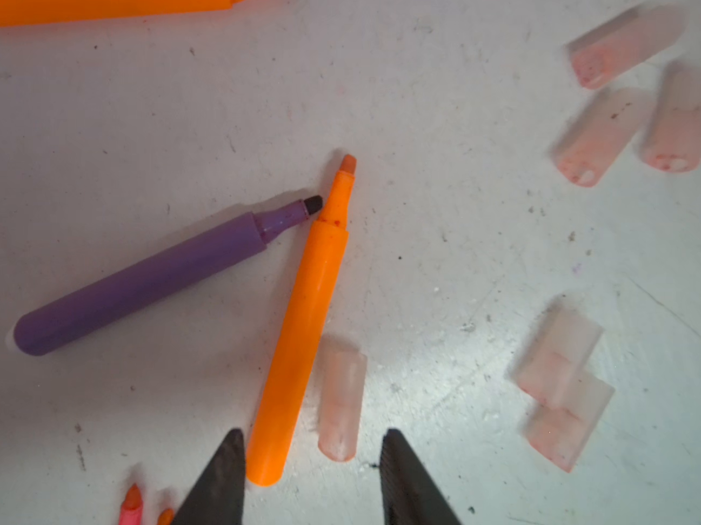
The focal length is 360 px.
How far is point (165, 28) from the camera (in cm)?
14.0
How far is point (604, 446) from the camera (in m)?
0.153
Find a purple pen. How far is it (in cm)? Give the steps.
Pixel: (151, 283)
Edge pixels: (16, 343), (323, 200)
Size in pixels = √((323 − 16)² + (343 − 200)²) = 339 px
Physical size ≈ 12.1 cm
Distance = focal length × physical size ÷ size in pixels = 360 × 12.1 ÷ 339 = 12.8 cm
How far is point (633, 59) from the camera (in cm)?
14.2
